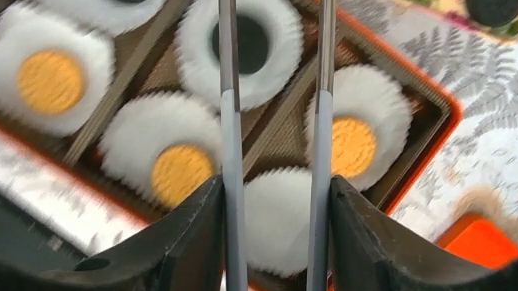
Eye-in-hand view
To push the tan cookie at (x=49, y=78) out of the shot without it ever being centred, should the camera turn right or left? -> Right
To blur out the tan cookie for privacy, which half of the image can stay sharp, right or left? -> Right
